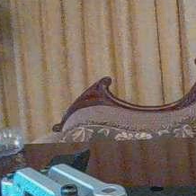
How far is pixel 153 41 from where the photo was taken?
2.454m

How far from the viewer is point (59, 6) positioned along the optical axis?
8.729ft

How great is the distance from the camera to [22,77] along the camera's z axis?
2.812m

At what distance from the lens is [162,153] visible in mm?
675

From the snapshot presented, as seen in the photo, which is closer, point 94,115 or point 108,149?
point 108,149

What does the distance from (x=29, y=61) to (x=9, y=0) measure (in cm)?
49.1

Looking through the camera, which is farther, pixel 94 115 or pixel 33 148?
pixel 94 115

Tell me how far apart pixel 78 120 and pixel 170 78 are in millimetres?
778

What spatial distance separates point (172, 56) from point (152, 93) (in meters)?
0.300

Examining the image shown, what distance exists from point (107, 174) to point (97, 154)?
12.7cm

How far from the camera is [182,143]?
715mm

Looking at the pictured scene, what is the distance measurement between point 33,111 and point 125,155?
221.9cm

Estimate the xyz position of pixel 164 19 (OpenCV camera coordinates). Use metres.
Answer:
(0.464, -0.554, 2.412)

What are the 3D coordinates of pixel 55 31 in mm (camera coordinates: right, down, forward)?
(-312, -500, 2706)

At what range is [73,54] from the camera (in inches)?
105.71

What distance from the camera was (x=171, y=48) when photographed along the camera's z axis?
2.425 m

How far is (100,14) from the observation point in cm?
255.2

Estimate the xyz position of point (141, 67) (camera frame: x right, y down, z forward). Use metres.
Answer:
(0.316, -0.224, 2.514)

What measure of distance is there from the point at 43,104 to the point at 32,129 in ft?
0.699

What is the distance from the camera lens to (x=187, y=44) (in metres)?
2.361
